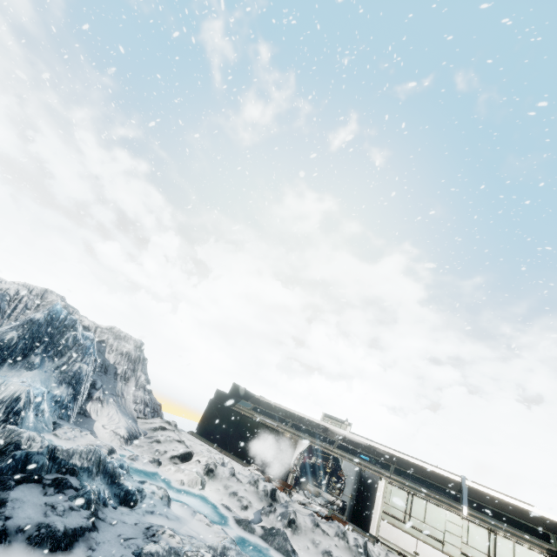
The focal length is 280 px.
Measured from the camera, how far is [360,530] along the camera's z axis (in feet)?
48.7

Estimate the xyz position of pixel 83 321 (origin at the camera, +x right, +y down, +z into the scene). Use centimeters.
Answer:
(-1560, 344, 2223)

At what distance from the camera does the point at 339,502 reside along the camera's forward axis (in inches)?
843

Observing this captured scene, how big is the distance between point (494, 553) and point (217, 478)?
13.7 metres

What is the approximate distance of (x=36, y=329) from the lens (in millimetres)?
16375

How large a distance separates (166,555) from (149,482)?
171 inches

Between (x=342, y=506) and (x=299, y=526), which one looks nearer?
(x=299, y=526)

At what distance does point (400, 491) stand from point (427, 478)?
2741 millimetres

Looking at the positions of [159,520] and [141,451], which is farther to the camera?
[141,451]

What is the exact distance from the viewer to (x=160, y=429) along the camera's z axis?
18.5 m

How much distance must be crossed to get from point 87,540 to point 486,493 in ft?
65.8

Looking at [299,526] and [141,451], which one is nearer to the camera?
[299,526]

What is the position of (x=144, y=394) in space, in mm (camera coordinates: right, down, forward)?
(-10282, 8885, 21297)

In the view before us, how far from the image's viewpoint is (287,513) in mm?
13086

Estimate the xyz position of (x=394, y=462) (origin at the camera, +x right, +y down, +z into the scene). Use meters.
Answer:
(7.57, 12.00, 18.16)

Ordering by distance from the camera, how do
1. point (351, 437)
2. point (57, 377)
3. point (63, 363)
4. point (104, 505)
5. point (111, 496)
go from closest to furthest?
point (104, 505) → point (111, 496) → point (57, 377) → point (63, 363) → point (351, 437)

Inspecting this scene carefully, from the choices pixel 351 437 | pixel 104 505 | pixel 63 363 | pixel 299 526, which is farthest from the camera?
pixel 351 437

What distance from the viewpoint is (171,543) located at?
307 inches

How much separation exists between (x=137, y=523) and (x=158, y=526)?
0.61 meters

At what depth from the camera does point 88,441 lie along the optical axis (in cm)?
1290

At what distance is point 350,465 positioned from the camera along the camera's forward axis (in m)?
16.8

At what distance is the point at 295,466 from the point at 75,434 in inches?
500

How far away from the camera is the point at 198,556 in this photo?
7480mm
